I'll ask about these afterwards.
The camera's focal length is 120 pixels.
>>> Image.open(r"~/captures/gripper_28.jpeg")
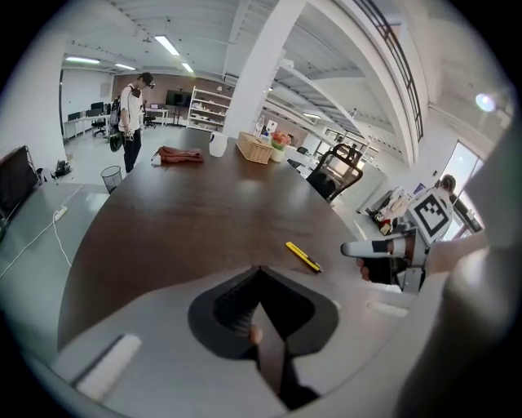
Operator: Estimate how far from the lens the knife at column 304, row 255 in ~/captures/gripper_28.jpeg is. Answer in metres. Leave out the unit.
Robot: 0.258
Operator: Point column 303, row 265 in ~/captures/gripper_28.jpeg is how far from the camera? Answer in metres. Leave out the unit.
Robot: 0.245
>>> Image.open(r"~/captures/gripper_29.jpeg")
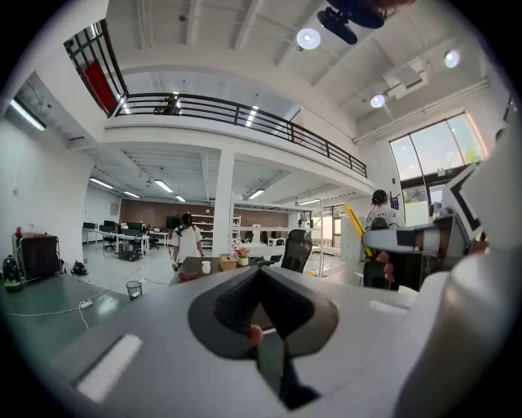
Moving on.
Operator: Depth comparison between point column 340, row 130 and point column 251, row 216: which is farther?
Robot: point column 251, row 216
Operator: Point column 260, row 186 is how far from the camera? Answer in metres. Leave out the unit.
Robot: 4.172
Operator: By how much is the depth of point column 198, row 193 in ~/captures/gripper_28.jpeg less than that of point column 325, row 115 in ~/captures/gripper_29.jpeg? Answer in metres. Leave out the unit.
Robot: 3.091
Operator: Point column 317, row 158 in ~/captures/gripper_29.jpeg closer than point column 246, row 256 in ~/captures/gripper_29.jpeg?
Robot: No.
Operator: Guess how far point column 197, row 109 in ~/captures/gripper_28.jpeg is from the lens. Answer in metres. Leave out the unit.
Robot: 4.021
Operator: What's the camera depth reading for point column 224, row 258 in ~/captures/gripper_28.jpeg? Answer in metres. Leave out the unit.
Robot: 0.202
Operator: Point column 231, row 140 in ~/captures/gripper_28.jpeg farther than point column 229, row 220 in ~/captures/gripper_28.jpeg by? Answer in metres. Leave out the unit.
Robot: 0.540
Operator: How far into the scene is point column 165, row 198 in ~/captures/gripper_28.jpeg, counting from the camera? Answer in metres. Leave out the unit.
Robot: 0.246
